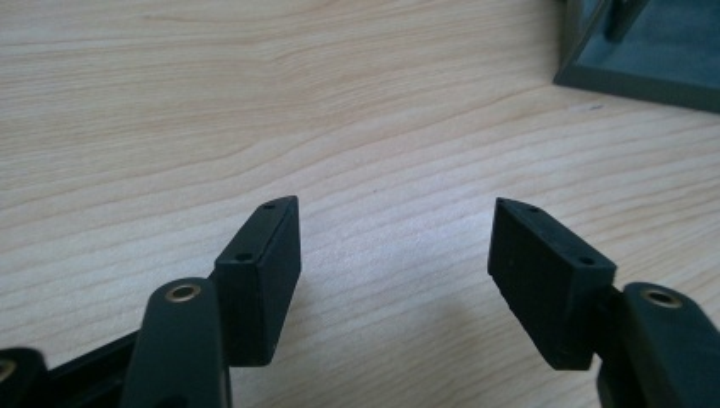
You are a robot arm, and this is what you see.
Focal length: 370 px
Does the camera see the point at x=328, y=45 from a shorter distance than the point at x=292, y=340? Return a boolean.
false
Camera-to-point at x=335, y=94 range? Roughly is fine.
~6 in
How far back from the lens is the point at x=230, y=130? Roughly is fine.
~6 in
What's the straight distance from the point at x=292, y=340 over to the point at x=17, y=72? Roughly is fine.
~7 in
Which one is closer up, the point at x=296, y=53 or the point at x=491, y=349?
the point at x=491, y=349
What is the true 3D distance from the point at x=296, y=53 to the point at x=230, y=130? Roughly is fine.
~2 in
